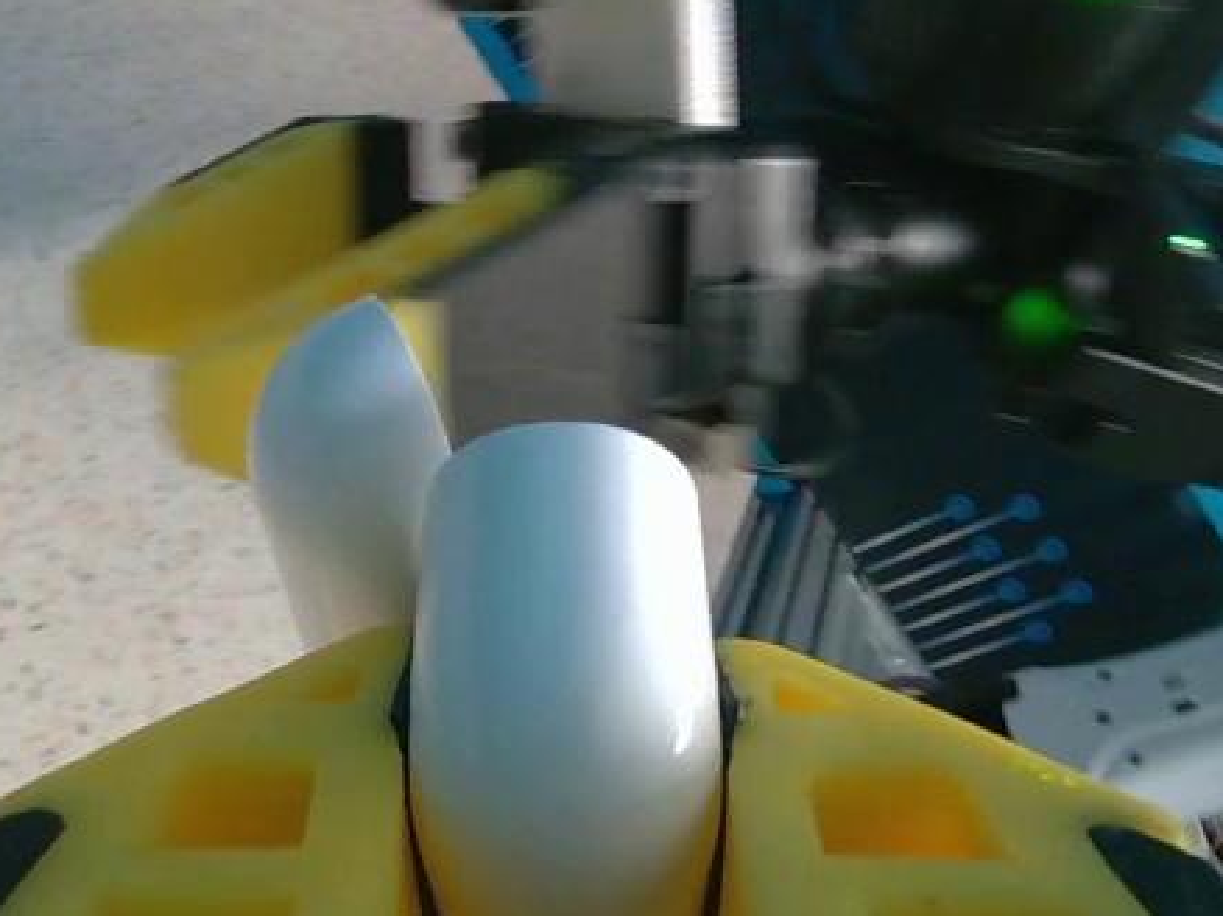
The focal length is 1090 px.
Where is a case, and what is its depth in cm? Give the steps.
Position in the image: (562, 582)
Opposite edges: (409, 696), (721, 696)
Apparent size = 721 - 409 = 312 px
Real size: about 2.1 cm
Depth = focal length * real size / apparent size = 1090 * 2.1 / 312 = 7.3 cm
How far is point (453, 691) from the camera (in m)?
0.068
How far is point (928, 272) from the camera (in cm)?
24.2
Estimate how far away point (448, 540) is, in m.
0.075
